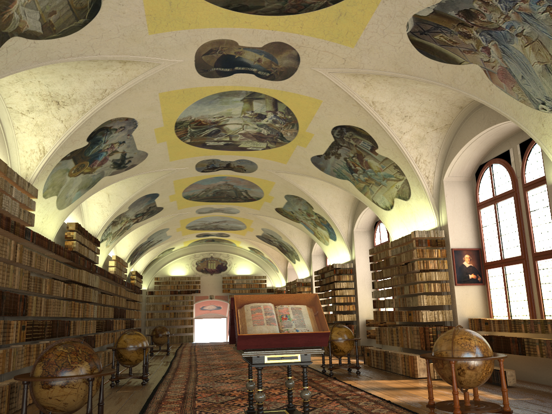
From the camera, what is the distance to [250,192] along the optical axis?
22.3m

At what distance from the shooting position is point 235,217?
1100 inches

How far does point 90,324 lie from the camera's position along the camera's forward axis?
690 inches

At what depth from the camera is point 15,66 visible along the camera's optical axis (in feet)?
27.3

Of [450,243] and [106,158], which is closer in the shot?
[450,243]

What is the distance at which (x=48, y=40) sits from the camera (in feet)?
27.3

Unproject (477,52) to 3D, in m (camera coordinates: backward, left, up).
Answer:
(-8.83, -3.72, 3.03)

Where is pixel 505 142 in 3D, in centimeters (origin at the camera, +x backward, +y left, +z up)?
(-1208, -580, 187)

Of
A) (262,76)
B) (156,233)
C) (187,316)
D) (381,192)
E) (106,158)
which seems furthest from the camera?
(187,316)

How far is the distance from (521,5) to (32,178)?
35.9 feet

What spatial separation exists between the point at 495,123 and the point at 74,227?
12576mm

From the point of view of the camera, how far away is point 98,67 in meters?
10.2

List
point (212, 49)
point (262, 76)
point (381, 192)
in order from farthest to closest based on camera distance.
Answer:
1. point (381, 192)
2. point (262, 76)
3. point (212, 49)

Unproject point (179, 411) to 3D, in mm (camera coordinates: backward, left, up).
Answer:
(-8617, 1745, -3516)

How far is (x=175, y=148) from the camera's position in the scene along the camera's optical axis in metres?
16.0

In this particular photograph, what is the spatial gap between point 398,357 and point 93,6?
11020 millimetres

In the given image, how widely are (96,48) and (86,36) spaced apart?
0.49 metres

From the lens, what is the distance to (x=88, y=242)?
17.0 m

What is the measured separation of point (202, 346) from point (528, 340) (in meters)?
21.5

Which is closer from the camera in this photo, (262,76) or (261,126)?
(262,76)

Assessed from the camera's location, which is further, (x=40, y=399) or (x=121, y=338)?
(x=121, y=338)

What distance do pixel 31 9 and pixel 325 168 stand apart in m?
11.0

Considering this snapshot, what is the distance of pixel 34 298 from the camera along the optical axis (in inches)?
447
